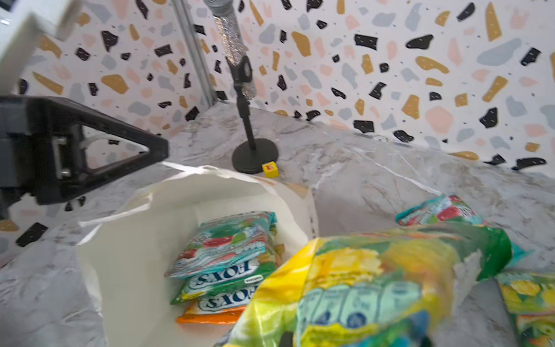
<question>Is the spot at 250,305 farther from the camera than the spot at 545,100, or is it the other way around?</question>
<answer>The spot at 545,100.</answer>
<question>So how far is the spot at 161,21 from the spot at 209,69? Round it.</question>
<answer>About 17 cm.</answer>
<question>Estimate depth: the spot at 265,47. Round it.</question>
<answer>About 76 cm.</answer>
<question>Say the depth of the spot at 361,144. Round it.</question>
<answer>About 67 cm.</answer>
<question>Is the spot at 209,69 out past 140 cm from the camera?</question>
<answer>No.</answer>
